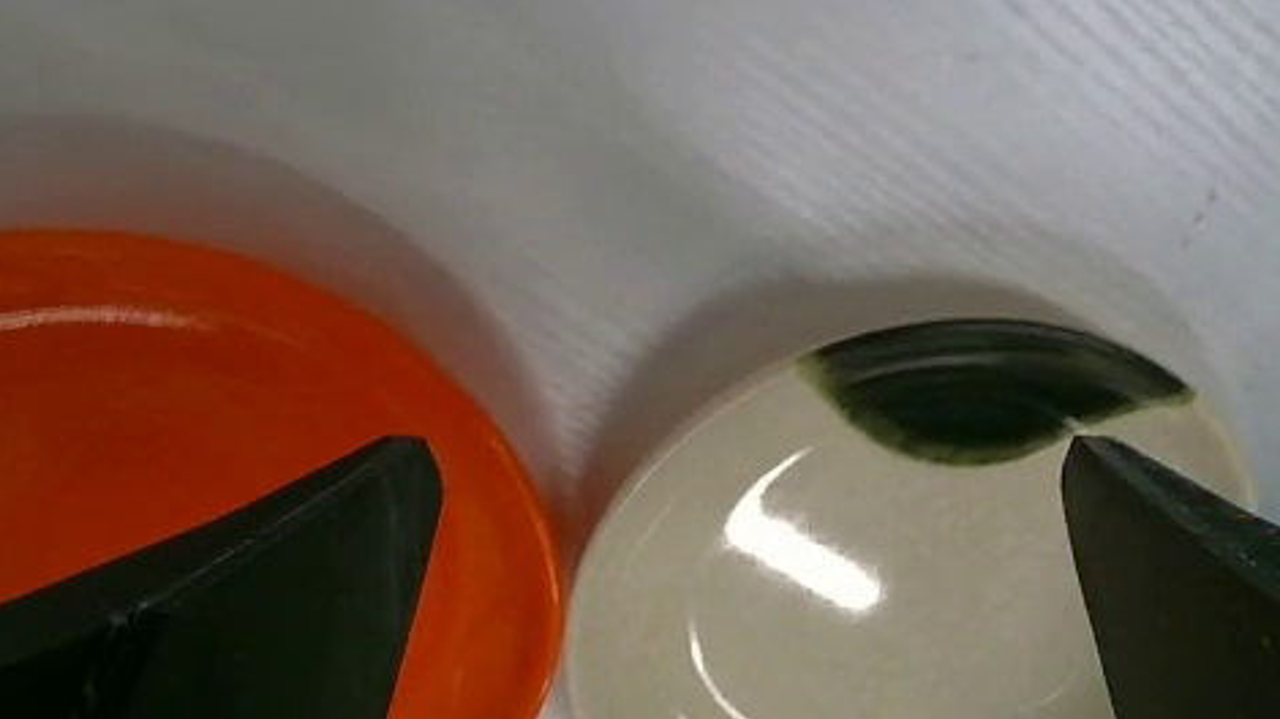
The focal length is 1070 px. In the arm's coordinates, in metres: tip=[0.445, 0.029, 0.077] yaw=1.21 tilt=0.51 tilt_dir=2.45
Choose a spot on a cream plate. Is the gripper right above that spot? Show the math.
Cream plate: pixel (889, 627)
Where the gripper would land: (700, 307)
Error right in the image ~ 0.039 m
Error up in the image ~ -0.080 m
Image right, in the arm's axes = (cos(yaw), sin(yaw)) = (cos(1.21), sin(1.21)) = (0.353, 0.936)
Image up, in the arm's axes = (-sin(yaw), cos(yaw)) = (-0.936, 0.353)
Move = error right * image right + error up * image up = 0.039 * (0.353, 0.936) + (-0.080) * (-0.936, 0.353) = (0.089, 0.008) m
New position = tip + move = (0.445, 0.029) + (0.089, 0.008) = (0.534, 0.037) m
Length of the move = sqrt(0.089**2 + 0.008**2) = 0.089 m
Lined up (within 0.02 m)? 0.089 >= 0.02, so no
